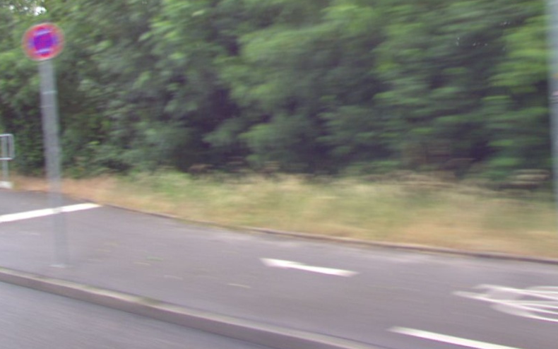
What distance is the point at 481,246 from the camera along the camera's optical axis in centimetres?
762

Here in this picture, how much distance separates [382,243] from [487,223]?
1.24 metres

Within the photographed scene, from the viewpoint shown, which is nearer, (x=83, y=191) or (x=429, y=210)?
(x=429, y=210)

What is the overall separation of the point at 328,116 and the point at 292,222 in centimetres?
427

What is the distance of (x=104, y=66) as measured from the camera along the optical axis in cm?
1828

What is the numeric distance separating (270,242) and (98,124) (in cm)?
1130

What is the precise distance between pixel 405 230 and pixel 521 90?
105 inches

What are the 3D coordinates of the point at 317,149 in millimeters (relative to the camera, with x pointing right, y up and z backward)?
(793, 491, -14116)

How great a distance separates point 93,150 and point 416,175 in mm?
11046

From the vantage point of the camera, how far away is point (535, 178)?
897cm

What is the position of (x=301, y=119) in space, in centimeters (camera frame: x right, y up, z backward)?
(44, 101, -1331)

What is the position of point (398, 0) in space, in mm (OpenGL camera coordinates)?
(1905, 2703, -11049)

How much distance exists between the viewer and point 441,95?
971cm

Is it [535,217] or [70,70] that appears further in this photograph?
[70,70]

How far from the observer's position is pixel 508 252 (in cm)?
737

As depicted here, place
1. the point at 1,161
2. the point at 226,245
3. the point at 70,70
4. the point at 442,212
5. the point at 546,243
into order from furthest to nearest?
1. the point at 1,161
2. the point at 70,70
3. the point at 226,245
4. the point at 442,212
5. the point at 546,243

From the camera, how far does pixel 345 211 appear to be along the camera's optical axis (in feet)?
31.8

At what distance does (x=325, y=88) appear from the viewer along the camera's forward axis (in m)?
13.1

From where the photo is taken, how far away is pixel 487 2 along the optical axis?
9.29 metres

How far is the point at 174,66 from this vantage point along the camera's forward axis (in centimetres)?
1496

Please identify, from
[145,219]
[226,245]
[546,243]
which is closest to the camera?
[546,243]

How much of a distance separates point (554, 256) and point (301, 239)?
10.7 feet

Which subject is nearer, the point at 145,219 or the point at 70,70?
the point at 145,219
